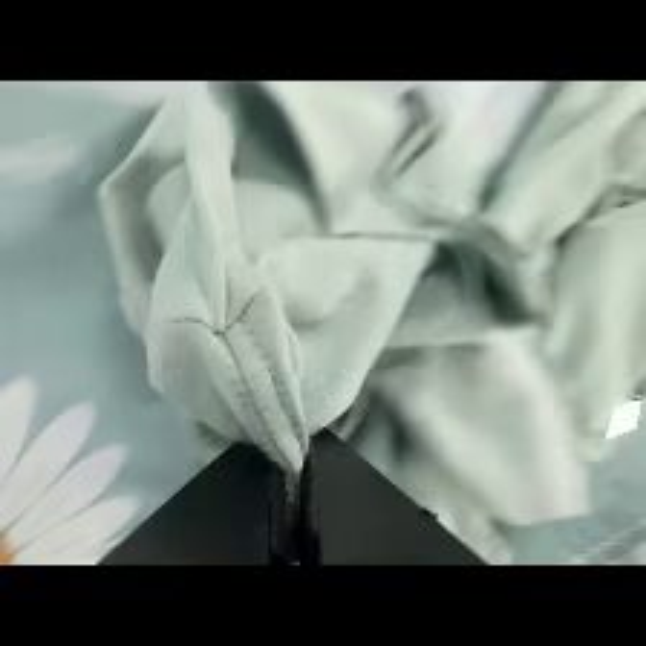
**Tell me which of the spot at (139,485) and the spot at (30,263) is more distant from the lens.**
The spot at (139,485).

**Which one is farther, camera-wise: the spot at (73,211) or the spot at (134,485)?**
The spot at (134,485).

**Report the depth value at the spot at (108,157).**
19.9 centimeters.

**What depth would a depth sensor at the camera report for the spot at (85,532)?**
22.8 centimeters.

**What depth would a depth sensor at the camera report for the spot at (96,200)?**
20.1 centimeters.

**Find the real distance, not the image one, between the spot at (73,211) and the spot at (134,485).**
9.5 centimeters.

